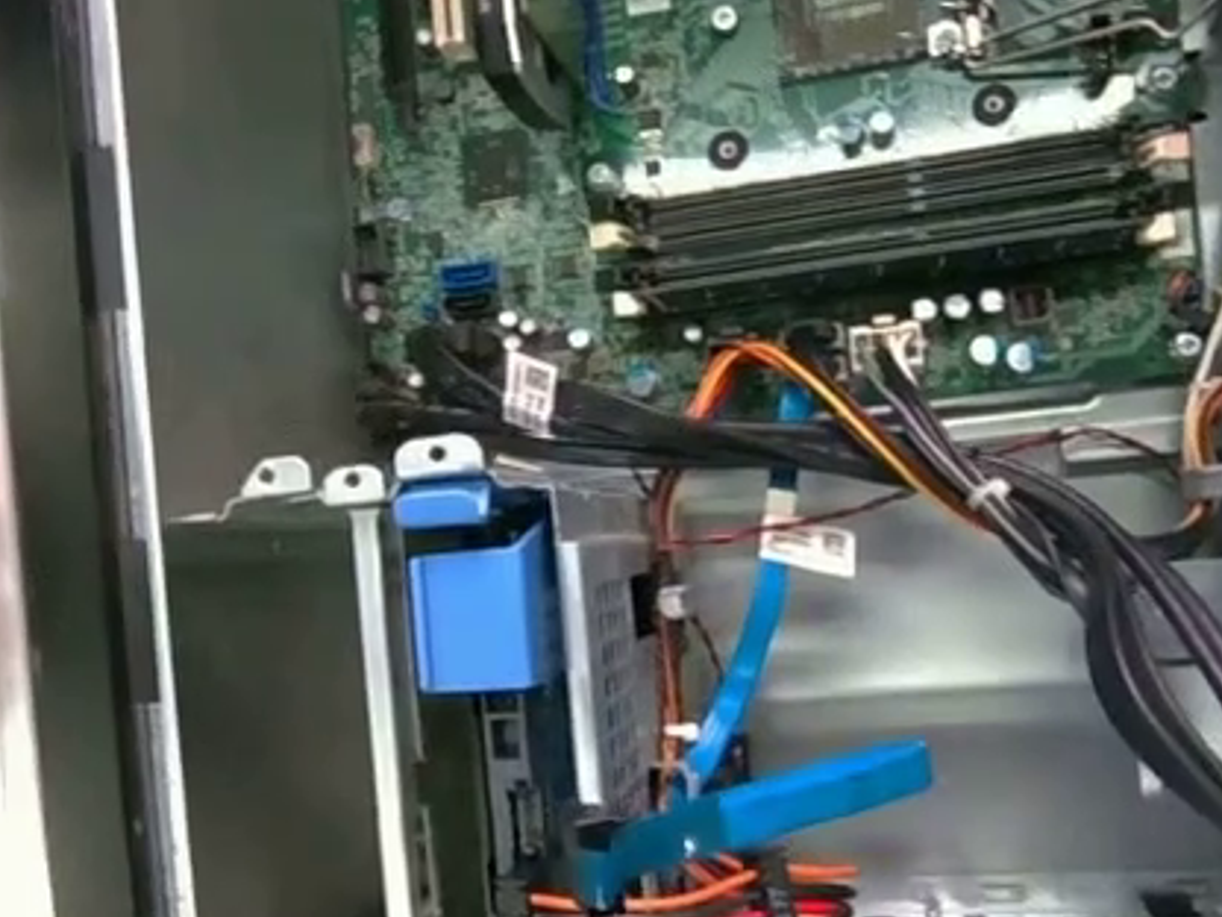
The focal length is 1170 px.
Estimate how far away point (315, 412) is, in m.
0.33
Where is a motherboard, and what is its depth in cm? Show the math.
Pixel: (697, 86)
Edges: (351, 117), (1188, 117)
Apparent size = 1188 - 351 = 837 px
Real size: about 24.7 cm
Depth = focal length * real size / apparent size = 1170 * 24.7 / 837 = 34.5 cm
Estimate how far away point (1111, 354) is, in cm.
32.0
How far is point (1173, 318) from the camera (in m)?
0.31
